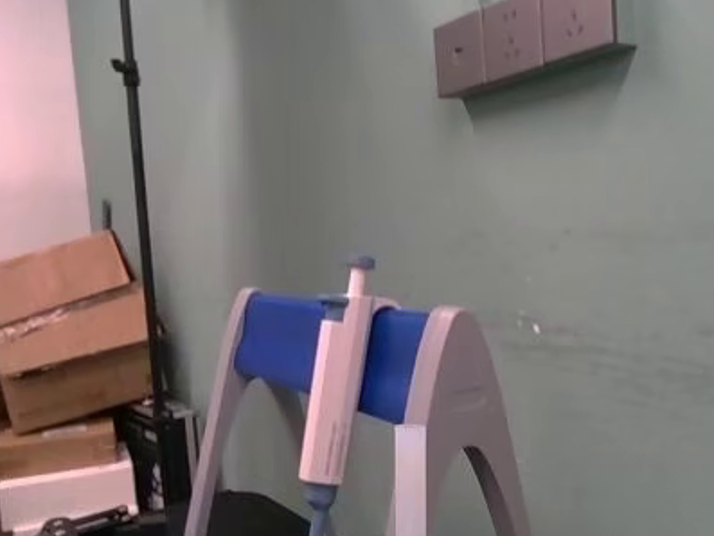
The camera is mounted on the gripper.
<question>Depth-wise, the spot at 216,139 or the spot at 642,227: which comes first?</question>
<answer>the spot at 642,227</answer>
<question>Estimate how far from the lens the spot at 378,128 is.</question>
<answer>1054 mm</answer>
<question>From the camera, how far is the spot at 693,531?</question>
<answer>676 mm</answer>
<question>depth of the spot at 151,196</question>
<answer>1909 mm</answer>
